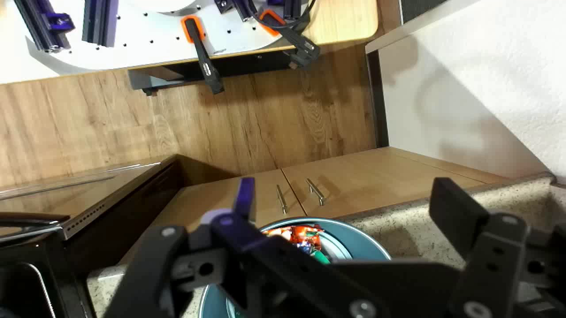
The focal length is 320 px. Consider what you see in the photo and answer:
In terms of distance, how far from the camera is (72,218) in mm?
553

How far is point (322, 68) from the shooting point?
136.6cm

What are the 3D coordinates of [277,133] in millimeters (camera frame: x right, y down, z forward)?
(-30, -112, 1392)

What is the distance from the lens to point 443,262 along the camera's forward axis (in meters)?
0.607

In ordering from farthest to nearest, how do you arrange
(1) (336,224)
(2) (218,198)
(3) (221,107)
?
(3) (221,107), (2) (218,198), (1) (336,224)

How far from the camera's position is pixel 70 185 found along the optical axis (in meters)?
1.045

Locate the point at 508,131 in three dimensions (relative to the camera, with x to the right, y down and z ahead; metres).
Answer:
(0.485, -0.060, 0.704)

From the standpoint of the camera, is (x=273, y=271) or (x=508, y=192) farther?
(x=508, y=192)

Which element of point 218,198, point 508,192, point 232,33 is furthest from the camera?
point 218,198

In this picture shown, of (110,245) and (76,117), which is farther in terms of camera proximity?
(76,117)

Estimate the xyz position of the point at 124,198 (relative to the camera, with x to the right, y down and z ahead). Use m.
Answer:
(-0.385, 0.093, 0.780)

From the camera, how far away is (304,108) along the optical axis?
138.4 centimetres

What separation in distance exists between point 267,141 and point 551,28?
0.998m

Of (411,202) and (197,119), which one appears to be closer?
(411,202)

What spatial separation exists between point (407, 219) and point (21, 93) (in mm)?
1485

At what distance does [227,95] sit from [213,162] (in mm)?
292

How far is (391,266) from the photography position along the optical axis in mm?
95

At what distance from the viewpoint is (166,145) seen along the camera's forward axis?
4.490 ft

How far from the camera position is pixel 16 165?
51.77 inches

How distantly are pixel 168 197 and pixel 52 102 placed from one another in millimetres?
658

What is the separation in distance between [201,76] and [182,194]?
0.460 m

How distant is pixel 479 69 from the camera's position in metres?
0.760

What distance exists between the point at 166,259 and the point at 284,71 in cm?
132.3
